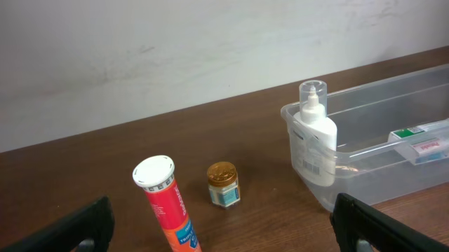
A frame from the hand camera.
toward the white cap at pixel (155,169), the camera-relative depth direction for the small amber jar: closer
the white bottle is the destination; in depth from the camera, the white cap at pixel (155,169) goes farther
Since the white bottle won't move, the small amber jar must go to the right in the image to meet it.
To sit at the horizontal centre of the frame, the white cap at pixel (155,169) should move right.
